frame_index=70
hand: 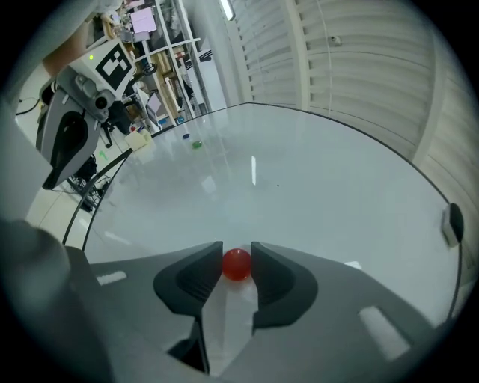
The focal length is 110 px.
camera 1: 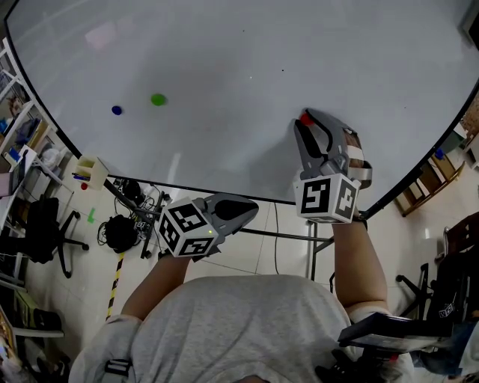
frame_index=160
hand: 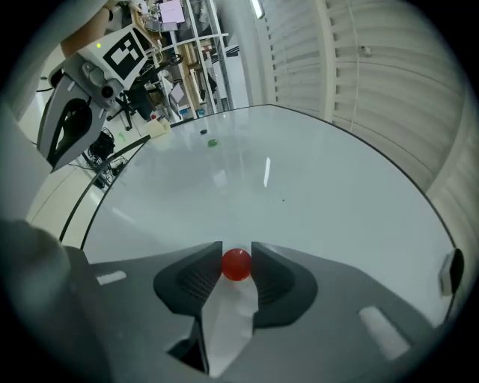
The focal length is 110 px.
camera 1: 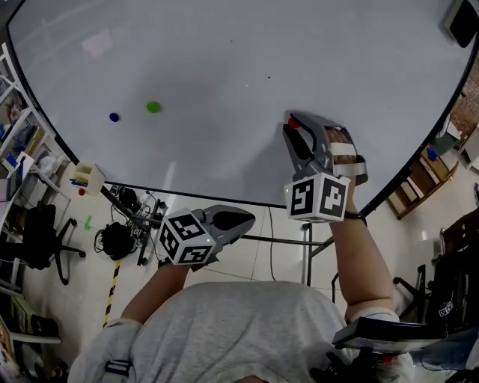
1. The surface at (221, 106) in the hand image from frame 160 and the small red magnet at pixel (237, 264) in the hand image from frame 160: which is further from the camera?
The surface at (221, 106) in the hand image from frame 160 is more distant.
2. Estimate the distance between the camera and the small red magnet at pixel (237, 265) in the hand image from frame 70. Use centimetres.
I'd estimate 10.3 centimetres.
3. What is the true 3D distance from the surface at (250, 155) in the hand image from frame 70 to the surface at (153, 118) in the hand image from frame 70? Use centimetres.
About 222.8 centimetres.
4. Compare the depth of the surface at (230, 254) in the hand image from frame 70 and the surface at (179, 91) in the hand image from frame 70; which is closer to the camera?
The surface at (230, 254) in the hand image from frame 70, it seems.
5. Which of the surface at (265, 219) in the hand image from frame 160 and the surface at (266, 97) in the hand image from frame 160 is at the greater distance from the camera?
The more distant is the surface at (266, 97) in the hand image from frame 160.
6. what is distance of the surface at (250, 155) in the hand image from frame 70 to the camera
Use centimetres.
Approximately 21.7 centimetres.
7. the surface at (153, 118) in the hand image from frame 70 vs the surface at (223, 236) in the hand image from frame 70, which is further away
I'd go with the surface at (153, 118) in the hand image from frame 70.
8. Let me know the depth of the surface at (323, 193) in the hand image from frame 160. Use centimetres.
The camera is 15.1 centimetres from the surface at (323, 193) in the hand image from frame 160.
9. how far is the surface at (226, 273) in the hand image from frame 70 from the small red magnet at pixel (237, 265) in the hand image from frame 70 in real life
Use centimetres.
Approximately 1.4 centimetres.
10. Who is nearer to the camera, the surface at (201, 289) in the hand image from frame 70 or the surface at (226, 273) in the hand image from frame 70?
The surface at (201, 289) in the hand image from frame 70, by the look of it.
